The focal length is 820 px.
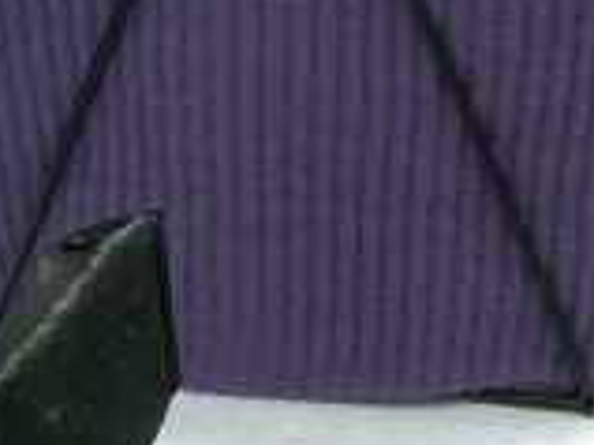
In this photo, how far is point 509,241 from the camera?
216mm

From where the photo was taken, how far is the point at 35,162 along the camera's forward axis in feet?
0.793

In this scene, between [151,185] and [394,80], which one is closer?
[394,80]

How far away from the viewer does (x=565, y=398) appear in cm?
23.3

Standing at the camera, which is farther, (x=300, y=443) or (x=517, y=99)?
(x=300, y=443)

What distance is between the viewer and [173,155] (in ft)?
0.741

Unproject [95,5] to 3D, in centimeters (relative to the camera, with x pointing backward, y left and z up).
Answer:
(-21.8, 5.1, 5.6)

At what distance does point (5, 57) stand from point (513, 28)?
136 mm

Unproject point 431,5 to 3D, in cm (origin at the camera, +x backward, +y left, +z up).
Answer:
(-19.5, -3.3, 5.3)

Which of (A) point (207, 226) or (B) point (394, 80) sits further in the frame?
(A) point (207, 226)

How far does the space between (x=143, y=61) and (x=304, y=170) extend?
50mm

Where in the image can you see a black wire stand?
(468, 125)

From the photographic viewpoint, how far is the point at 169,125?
0.223 meters

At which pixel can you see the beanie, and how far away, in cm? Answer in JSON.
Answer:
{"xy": [300, 72], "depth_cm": 20.9}

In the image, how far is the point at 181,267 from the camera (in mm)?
237

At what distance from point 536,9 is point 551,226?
0.189 ft

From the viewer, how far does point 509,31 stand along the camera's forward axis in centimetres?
19.2

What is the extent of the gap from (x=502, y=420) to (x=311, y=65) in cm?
11.4

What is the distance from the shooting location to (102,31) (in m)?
0.218
